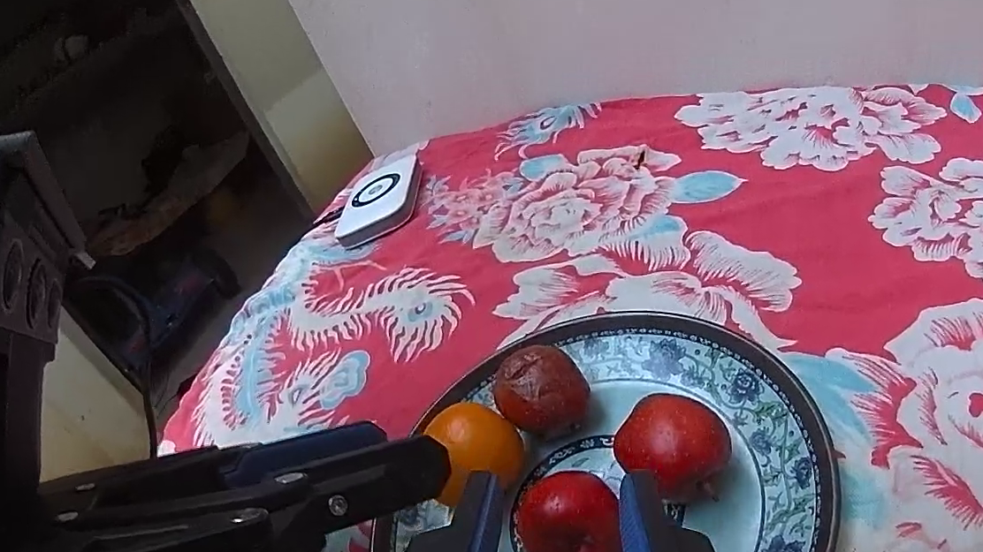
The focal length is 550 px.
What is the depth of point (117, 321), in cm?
157.4
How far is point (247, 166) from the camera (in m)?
2.374
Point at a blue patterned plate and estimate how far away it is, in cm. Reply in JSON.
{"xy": [793, 532], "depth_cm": 13.4}
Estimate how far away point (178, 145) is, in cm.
250.5
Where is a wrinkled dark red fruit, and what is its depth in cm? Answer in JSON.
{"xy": [541, 386], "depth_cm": 17.4}
